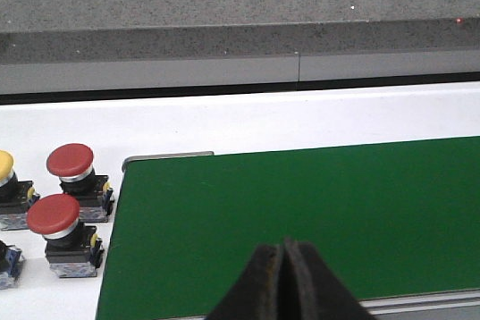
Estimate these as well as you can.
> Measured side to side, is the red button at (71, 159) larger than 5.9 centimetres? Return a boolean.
False
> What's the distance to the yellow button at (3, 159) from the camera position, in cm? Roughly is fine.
37 centimetres.
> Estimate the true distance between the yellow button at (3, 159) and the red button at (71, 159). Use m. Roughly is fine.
0.06 metres.
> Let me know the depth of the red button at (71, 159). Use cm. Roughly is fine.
37 centimetres.
